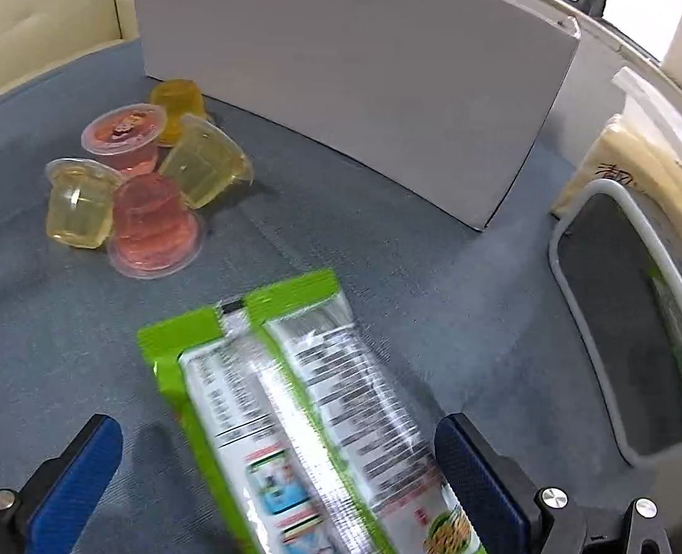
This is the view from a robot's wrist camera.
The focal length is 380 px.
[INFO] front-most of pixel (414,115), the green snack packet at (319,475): green snack packet at (319,475)
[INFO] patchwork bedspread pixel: Not in view.
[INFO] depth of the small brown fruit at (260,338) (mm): Not visible.
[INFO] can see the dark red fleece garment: No.
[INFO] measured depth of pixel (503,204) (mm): 223
